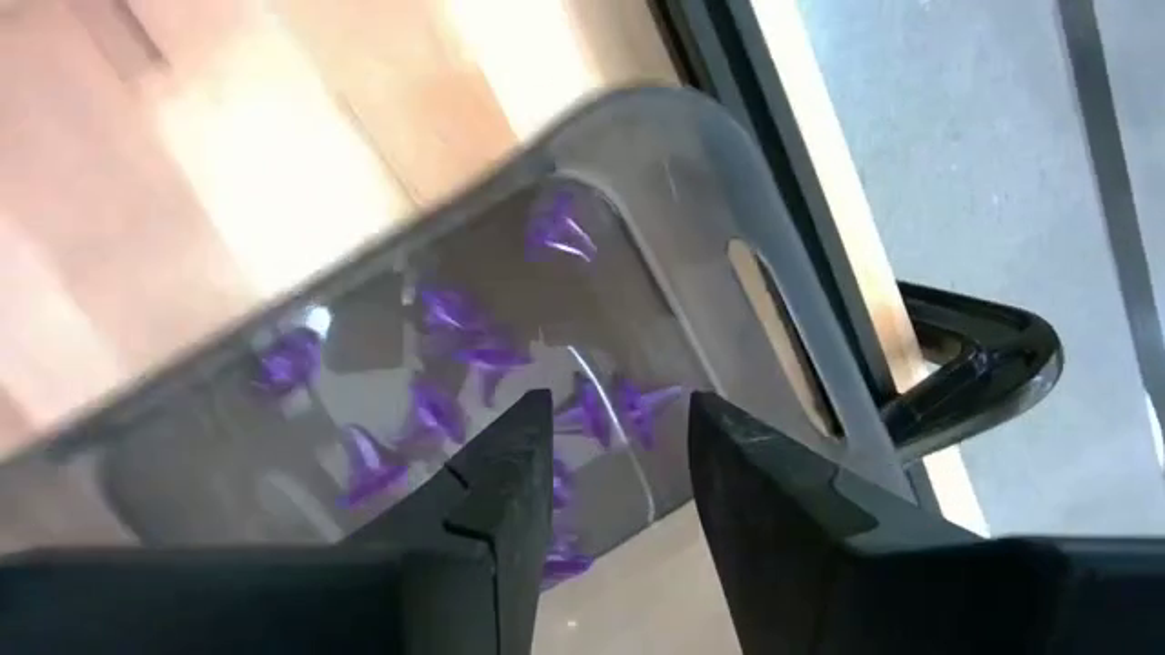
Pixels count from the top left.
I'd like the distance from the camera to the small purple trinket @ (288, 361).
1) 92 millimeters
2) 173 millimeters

2

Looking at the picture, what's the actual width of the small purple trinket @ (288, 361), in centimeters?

1.5 centimeters

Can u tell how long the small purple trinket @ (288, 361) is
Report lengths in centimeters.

2.3 centimeters

